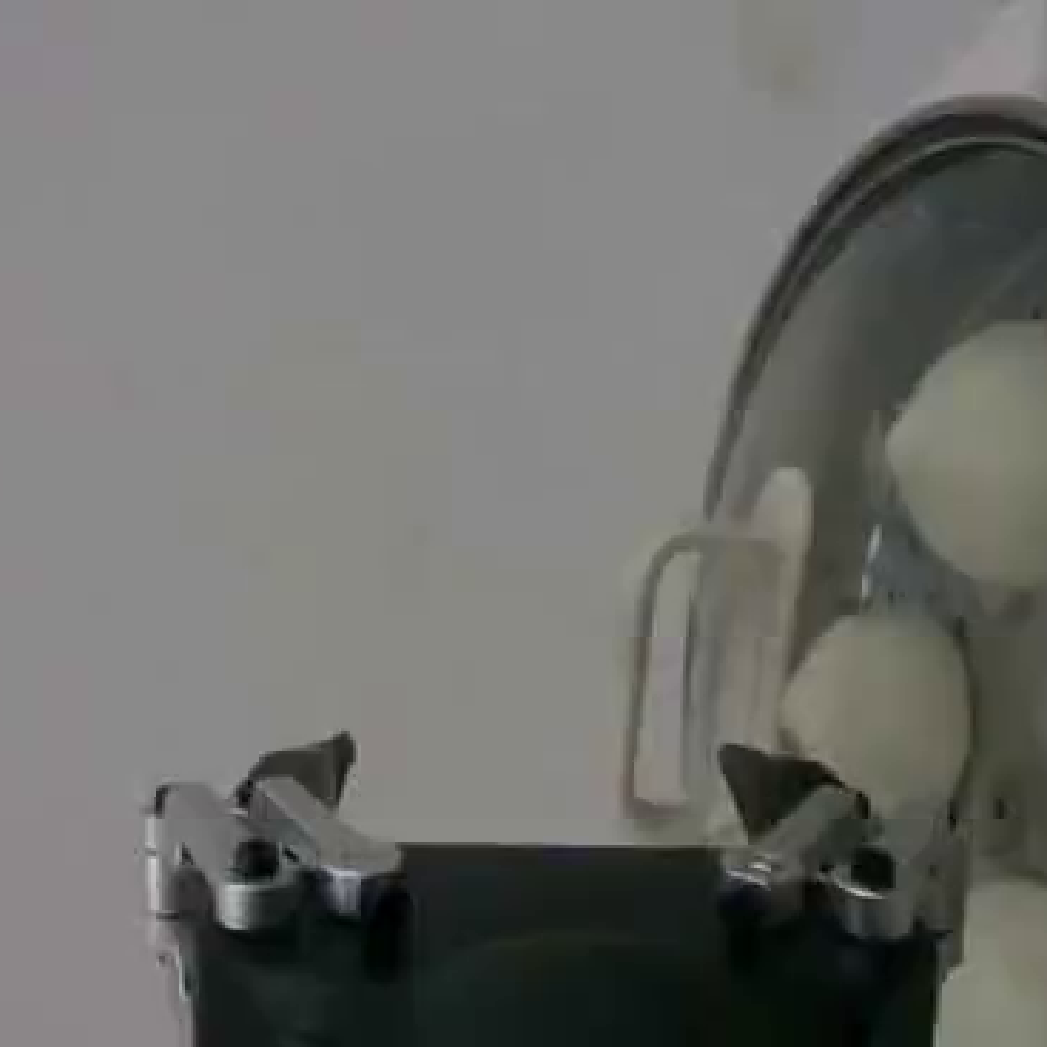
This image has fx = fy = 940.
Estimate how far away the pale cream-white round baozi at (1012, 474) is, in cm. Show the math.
True size ≈ 8.1 cm
Edge pixels: (1012, 322), (1012, 584)
Size in pixels = 584 − 322 = 262 px
Depth = focal length × true size / size in pixels = 940 × 8.1 / 262 = 29.1 cm
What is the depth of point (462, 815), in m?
0.536
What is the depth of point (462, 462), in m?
0.542
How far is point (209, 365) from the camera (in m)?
0.538
